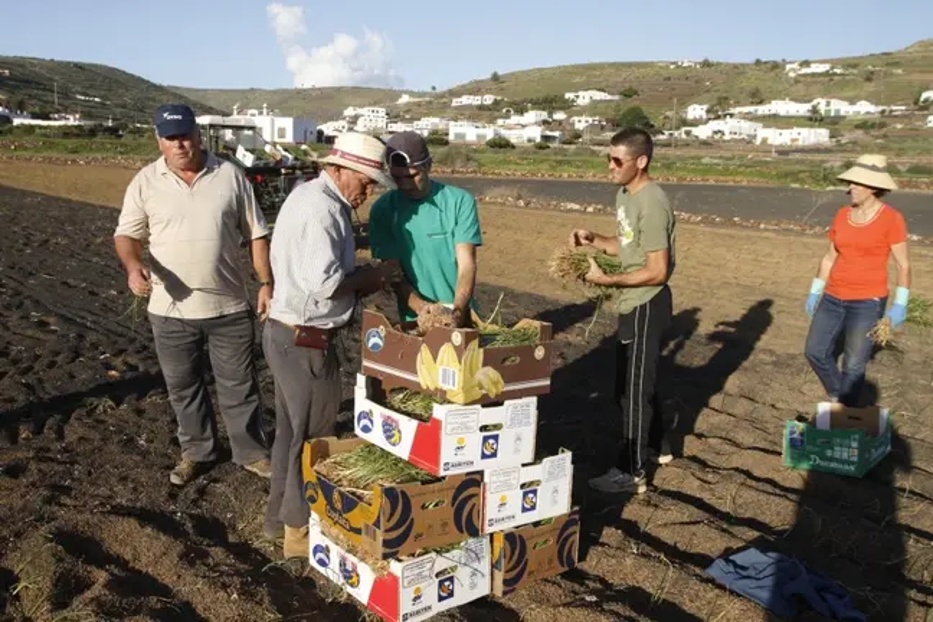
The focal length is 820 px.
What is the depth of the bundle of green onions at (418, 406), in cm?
385.0
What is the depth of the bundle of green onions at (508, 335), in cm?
386.1
